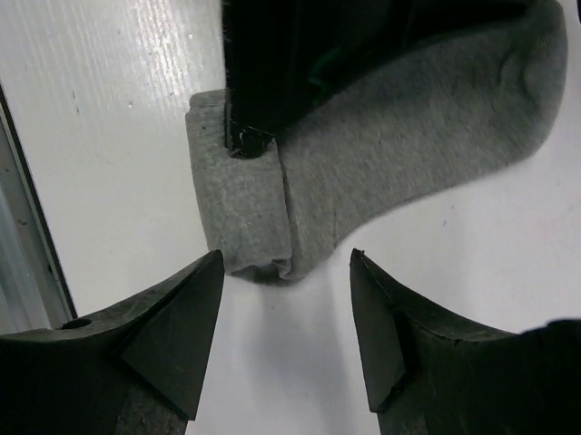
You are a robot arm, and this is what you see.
side shift to align with the grey sock at <458, 109>: Right: 0.092 m.
approach-axis distance from the fingertips to the grey sock at <458, 109>: 0.087 m.
